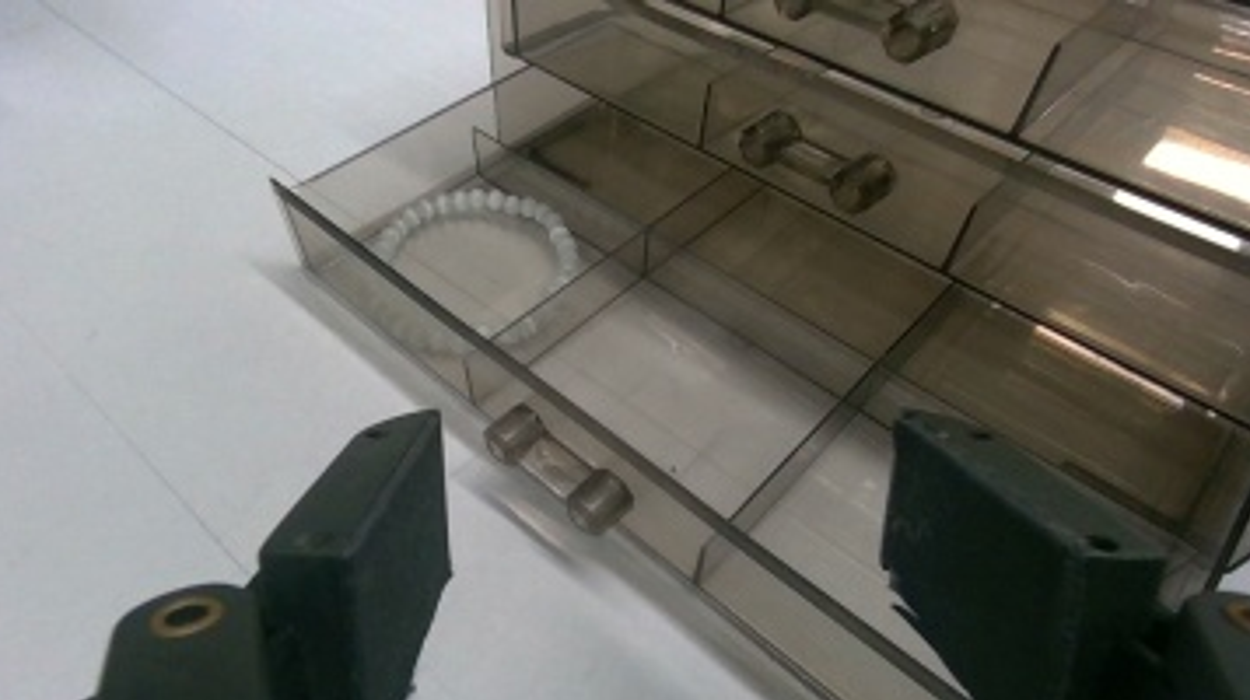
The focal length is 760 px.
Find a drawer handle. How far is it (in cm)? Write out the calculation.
Location: (859, 180)
Edge pixels: (749, 127), (884, 194)
Size in the image = √((884 - 749)² + (194 - 127)²) = 151 px
Real size ≈ 3.6 cm
Distance = focal length × real size / size in the image = 760 × 3.6 / 151 = 18.1 cm
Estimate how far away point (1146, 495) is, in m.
0.17
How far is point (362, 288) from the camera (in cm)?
20.5
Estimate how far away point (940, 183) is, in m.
0.16
